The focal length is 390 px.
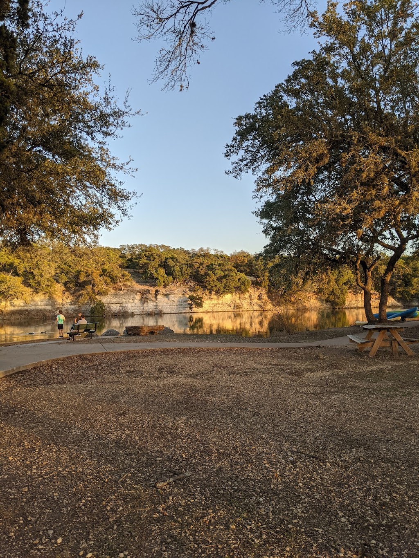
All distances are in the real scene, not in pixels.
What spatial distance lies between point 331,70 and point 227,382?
971 cm

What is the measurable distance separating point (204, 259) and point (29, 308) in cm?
3135

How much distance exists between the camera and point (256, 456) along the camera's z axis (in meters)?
3.93

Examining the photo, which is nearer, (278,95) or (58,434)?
(58,434)

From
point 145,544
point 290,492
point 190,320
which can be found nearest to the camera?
point 145,544

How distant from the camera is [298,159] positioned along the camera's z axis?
1124 centimetres

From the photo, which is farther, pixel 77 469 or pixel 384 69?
pixel 384 69

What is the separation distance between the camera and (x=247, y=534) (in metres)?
2.63

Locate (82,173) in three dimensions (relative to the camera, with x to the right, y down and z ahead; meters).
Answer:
(-3.06, -2.55, 9.42)

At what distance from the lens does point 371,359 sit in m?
10.1

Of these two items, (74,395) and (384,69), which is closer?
(74,395)

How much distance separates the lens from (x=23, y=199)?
8344mm

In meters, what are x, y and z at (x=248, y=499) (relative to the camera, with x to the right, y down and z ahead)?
(0.31, 1.74, 3.08)

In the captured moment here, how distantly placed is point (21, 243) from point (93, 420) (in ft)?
23.2

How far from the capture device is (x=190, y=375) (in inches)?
325

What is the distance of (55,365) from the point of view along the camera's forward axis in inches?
369

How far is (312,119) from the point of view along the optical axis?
1164 cm

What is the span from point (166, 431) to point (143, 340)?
437 inches

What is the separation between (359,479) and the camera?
11.2 feet

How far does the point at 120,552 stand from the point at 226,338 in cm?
1497

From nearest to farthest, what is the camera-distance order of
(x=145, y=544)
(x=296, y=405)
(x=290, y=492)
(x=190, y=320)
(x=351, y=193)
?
(x=145, y=544) → (x=290, y=492) → (x=296, y=405) → (x=351, y=193) → (x=190, y=320)

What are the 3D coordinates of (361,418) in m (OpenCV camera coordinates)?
(2.02, 1.86, 5.22)

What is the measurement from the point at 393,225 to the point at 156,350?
8.41 metres
